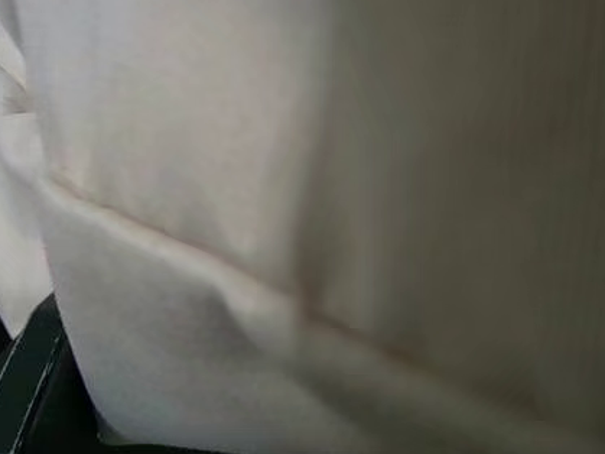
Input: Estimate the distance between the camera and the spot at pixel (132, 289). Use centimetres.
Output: 6.1 centimeters
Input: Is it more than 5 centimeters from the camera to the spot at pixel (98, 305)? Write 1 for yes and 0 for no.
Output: 1
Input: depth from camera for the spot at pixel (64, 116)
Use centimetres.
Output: 6.3 centimeters
